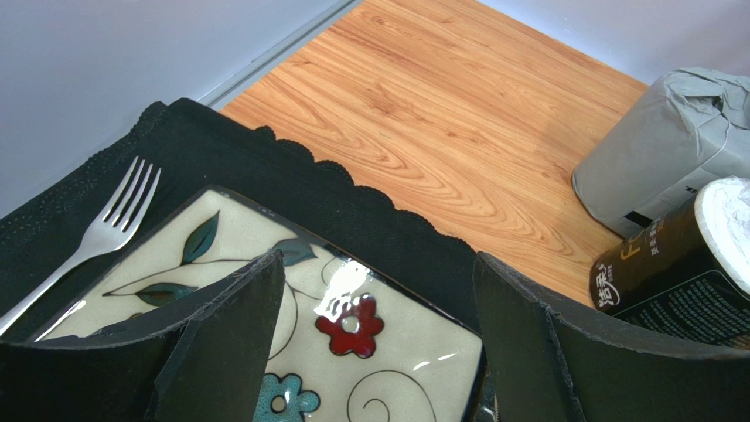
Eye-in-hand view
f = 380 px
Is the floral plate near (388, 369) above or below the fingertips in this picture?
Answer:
Below.
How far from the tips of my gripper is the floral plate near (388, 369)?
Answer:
Roughly 10 centimetres.
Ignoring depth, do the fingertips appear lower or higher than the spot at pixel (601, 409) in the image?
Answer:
Higher.
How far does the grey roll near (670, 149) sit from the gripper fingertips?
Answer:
Roughly 24 centimetres.
